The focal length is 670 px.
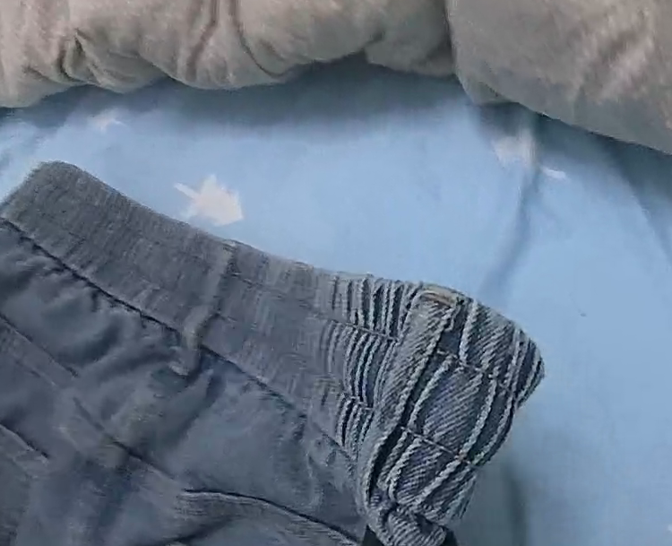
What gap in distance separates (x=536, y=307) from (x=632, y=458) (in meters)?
0.08

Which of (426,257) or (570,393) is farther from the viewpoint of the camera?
(426,257)

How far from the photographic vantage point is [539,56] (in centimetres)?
25.1

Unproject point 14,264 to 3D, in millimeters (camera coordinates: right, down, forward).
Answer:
(-157, -9, 301)

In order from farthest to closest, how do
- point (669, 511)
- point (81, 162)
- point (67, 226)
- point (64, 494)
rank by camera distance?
point (81, 162), point (67, 226), point (64, 494), point (669, 511)

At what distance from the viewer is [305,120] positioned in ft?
1.17

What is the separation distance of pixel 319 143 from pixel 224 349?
0.13 m

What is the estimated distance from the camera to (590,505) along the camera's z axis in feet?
0.78

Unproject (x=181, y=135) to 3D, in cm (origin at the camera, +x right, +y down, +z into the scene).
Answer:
(-9.0, -8.1, 37.8)

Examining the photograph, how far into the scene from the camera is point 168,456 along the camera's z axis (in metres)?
0.26

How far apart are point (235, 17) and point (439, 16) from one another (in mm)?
95

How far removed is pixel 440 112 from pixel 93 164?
0.21m

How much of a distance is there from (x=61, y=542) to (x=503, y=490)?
0.19m

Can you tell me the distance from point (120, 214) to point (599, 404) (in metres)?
0.23

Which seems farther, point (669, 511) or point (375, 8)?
point (375, 8)

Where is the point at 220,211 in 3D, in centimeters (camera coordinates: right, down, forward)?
(-6.0, -3.3, 34.7)

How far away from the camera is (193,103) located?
386 millimetres

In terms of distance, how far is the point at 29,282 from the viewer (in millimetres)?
300

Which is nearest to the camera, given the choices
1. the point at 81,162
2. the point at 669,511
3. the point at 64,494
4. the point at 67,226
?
the point at 669,511

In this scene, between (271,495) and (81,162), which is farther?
(81,162)

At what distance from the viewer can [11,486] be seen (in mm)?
279

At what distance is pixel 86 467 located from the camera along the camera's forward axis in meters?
0.27

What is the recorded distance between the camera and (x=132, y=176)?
1.236 ft
